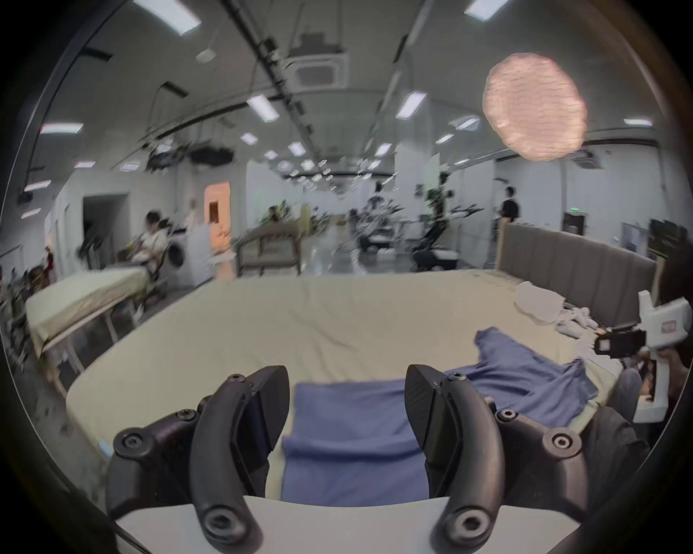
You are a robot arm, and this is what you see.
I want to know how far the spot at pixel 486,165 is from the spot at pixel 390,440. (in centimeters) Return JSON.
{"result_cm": 354.1}

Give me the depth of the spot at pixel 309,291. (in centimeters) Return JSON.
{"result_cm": 93.2}

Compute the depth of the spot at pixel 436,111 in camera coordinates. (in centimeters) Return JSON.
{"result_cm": 534.9}

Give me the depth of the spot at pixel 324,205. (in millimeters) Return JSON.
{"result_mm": 7743}

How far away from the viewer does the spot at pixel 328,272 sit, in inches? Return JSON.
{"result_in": 126.7}

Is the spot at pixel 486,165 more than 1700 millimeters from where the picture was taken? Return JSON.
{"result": true}

